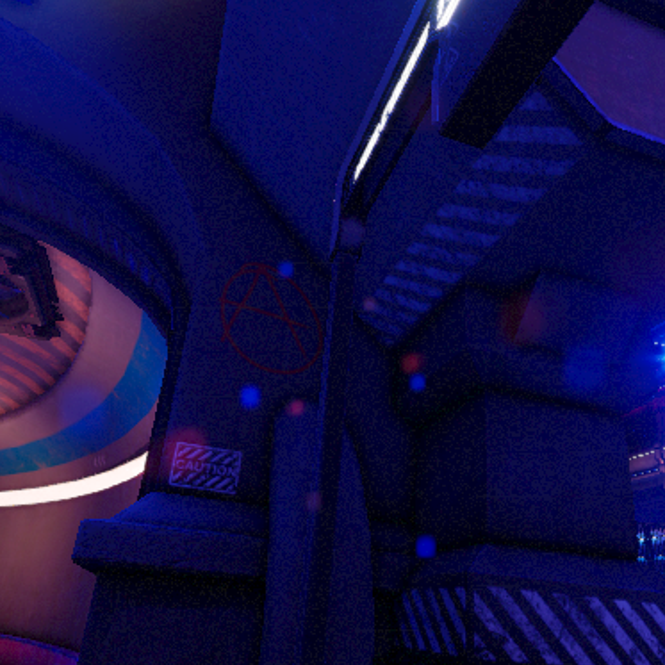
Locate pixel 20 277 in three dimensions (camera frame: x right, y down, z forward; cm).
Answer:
(-811, -135, 1531)

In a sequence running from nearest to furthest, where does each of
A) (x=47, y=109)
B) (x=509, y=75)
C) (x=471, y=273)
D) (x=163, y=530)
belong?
(x=509, y=75), (x=163, y=530), (x=471, y=273), (x=47, y=109)

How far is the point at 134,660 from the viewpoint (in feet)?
20.1

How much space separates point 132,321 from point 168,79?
7580 millimetres

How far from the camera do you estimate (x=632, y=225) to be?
615 cm

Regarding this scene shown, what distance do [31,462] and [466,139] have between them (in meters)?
32.5

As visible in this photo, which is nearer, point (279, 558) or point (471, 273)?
point (279, 558)

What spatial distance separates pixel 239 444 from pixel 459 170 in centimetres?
457

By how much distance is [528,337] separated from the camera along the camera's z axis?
7.20 metres

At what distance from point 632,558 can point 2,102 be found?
13134 mm

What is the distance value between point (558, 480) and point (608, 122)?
4061 millimetres

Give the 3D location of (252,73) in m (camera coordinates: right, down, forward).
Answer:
(-1.12, -3.60, 8.51)

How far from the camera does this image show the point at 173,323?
1121 centimetres

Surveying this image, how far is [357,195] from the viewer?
17.2ft

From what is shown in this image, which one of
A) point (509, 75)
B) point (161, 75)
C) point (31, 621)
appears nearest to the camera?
point (509, 75)

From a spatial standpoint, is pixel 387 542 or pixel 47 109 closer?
pixel 387 542

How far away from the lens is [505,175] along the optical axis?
607 cm

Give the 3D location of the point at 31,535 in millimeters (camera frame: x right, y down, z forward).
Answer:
(-15441, 10546, 28776)

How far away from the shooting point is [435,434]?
8.10 m

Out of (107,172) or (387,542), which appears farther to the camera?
(107,172)

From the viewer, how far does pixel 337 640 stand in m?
5.61

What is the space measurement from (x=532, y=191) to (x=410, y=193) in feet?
5.61

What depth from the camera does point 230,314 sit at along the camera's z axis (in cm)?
879
